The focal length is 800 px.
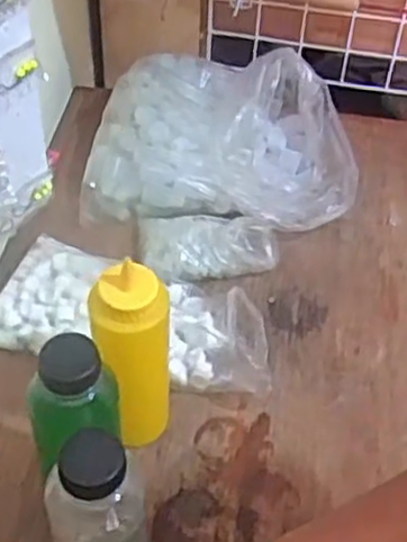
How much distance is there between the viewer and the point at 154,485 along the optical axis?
66.4cm

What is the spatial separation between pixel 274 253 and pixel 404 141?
256 mm

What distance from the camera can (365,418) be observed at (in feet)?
2.33

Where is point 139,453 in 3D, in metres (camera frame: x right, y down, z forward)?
(-0.053, 0.153, 0.677)

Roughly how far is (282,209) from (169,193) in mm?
118

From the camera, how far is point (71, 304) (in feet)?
2.39

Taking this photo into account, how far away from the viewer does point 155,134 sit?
0.83 m

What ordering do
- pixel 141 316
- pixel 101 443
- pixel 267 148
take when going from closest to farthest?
pixel 101 443
pixel 141 316
pixel 267 148

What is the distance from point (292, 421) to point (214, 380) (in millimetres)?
77

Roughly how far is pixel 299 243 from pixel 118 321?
32.5 centimetres

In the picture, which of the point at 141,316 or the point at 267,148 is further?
the point at 267,148

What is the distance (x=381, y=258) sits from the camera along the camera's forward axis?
831 mm

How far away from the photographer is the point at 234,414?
2.309ft

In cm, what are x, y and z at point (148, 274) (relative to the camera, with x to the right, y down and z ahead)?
(-3.9, 0.3, 57.5)

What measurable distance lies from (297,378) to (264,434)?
6.3cm

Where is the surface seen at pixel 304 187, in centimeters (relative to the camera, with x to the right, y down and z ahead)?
(10.7, -9.0, 84.8)

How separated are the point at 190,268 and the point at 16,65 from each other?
0.27 m

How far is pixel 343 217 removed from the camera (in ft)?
2.82

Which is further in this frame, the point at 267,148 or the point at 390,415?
the point at 267,148

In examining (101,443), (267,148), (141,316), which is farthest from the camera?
(267,148)

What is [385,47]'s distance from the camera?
0.96 metres

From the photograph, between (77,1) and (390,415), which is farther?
(77,1)

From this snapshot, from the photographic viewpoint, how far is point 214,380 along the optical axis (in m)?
0.71
